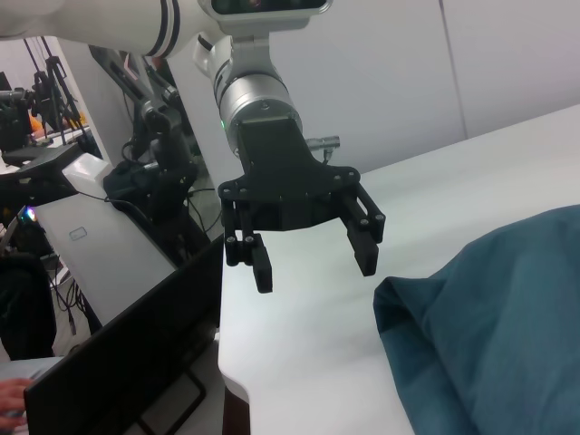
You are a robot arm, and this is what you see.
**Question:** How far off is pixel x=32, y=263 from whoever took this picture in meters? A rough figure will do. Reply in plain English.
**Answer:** Relative to the camera, pixel x=32, y=263 sits at a depth of 2.1 m.

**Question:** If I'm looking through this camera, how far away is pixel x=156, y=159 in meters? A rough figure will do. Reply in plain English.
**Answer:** Seen from the camera, pixel x=156, y=159 lies at a depth of 1.6 m.

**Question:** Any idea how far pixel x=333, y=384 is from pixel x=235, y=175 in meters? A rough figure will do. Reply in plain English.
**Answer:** From pixel x=333, y=384 to pixel x=235, y=175 it is 0.5 m.

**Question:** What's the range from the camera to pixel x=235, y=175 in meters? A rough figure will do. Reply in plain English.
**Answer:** Seen from the camera, pixel x=235, y=175 lies at a depth of 0.8 m.

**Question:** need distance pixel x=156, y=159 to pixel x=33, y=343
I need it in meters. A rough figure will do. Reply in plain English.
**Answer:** The segment joining pixel x=156, y=159 and pixel x=33, y=343 has a length of 1.0 m.

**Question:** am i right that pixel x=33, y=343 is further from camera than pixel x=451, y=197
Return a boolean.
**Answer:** true

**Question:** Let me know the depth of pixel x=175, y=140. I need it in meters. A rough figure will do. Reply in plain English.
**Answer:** Along the camera's viewing axis, pixel x=175, y=140 is 1.5 m out.

